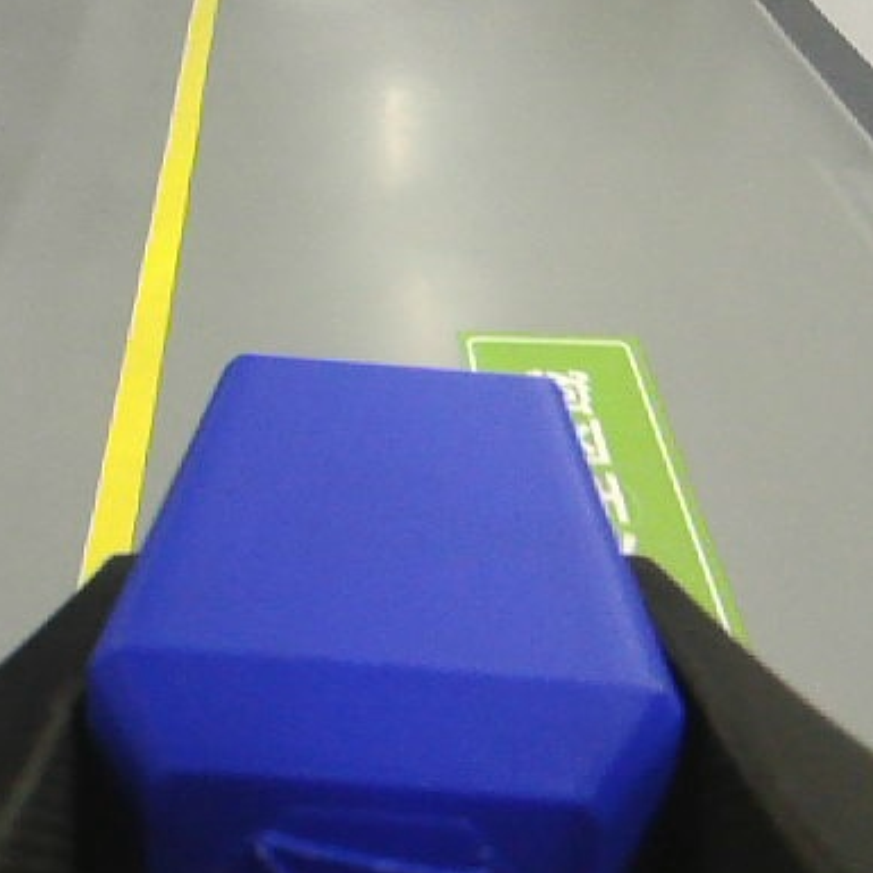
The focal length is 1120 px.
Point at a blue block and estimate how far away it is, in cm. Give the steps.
Location: (382, 688)
Edges: (98, 648), (658, 648)
Apparent size = 658 - 98 = 560 px
Physical size ≈ 4.6 cm
Distance = focal length · physical size / apparent size = 1120 · 4.6 / 560 = 9.2 cm
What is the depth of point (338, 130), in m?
2.306
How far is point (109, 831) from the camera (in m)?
0.087
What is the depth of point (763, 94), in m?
2.623
